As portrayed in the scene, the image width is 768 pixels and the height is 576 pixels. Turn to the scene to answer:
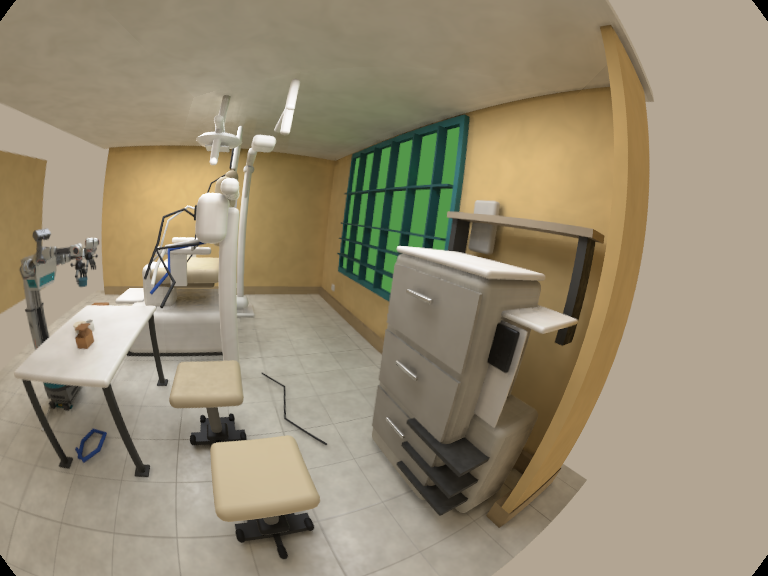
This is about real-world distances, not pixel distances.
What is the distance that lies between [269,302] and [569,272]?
197.50 inches

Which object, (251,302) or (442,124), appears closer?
(442,124)

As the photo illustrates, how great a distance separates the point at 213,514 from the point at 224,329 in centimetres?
175.5

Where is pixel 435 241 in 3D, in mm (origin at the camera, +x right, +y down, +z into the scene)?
(539, -486, 2887)

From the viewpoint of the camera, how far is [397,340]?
1753 mm

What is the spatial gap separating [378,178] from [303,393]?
3085mm

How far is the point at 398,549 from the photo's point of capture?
3.735ft

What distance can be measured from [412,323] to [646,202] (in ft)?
5.418

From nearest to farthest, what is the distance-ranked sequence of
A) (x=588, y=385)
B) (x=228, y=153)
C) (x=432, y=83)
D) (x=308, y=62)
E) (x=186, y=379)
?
(x=588, y=385) < (x=186, y=379) < (x=308, y=62) < (x=432, y=83) < (x=228, y=153)

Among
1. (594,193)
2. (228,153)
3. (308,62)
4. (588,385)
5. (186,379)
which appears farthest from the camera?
(228,153)

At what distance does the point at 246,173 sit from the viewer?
3.699 meters

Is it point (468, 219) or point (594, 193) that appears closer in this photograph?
point (594, 193)

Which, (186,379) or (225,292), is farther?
(225,292)

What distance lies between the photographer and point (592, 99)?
1278 millimetres

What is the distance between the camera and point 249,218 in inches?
200.68

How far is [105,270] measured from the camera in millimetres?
3711

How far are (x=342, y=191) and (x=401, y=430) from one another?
4596 millimetres

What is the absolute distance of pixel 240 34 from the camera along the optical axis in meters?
1.185

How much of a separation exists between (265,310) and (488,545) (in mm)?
4701

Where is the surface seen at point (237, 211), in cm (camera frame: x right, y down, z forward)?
(-134.0, -70.0, 227.4)

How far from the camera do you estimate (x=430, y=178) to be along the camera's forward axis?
2.929 metres

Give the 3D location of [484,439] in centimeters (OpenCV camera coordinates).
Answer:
(54.7, 82.4, 131.4)

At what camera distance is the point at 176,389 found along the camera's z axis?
1392 millimetres
